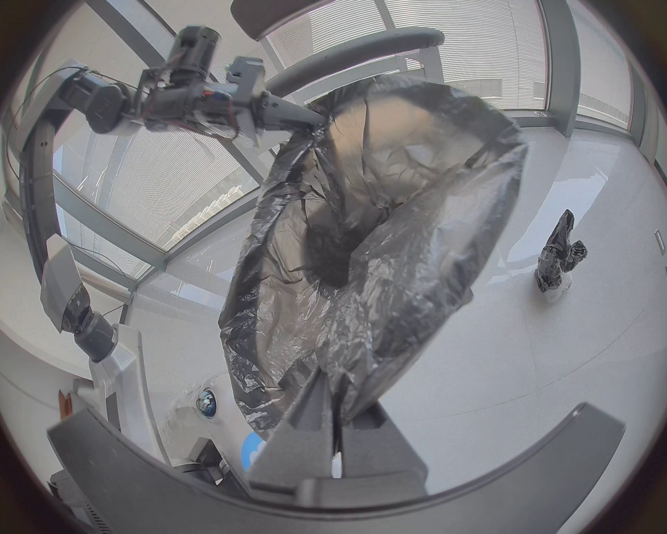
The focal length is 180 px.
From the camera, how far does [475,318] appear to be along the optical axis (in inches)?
12.92

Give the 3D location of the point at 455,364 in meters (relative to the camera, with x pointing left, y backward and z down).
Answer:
(-0.264, -0.308, 0.208)

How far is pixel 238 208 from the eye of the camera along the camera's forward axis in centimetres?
90.3

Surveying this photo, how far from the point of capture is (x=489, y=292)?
332mm

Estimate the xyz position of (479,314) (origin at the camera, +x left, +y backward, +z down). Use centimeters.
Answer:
(-33.3, -32.5, 10.7)

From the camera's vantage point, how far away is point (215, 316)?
27.10 inches

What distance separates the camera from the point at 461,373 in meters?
0.294

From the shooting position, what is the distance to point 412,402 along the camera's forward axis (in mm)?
307

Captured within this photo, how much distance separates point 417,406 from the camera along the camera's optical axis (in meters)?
0.299

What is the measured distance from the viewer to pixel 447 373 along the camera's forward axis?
308 mm

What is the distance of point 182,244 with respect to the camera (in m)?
1.108

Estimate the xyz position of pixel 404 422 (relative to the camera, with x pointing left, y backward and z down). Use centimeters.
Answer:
(-15.6, -29.3, 33.3)
